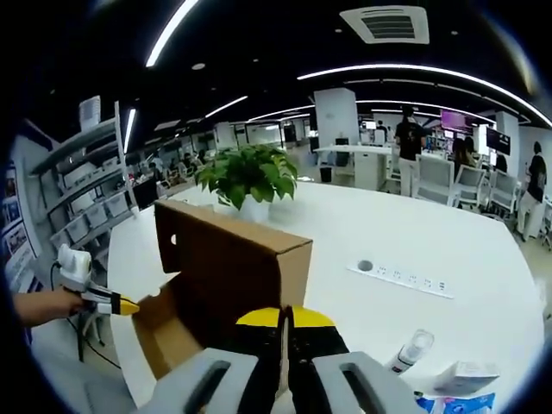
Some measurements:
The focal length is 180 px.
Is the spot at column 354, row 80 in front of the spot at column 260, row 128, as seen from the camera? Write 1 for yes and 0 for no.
1
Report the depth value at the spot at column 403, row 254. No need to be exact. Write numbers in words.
Forty-two centimetres.
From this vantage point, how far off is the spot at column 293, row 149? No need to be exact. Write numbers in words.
Five hundred fifty-three centimetres.
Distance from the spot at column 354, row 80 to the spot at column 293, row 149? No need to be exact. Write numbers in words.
Two hundred ninety-eight centimetres.
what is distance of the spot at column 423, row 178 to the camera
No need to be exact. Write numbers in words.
One hundred fifty-one centimetres.
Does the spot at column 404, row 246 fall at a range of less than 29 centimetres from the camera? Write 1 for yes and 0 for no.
0
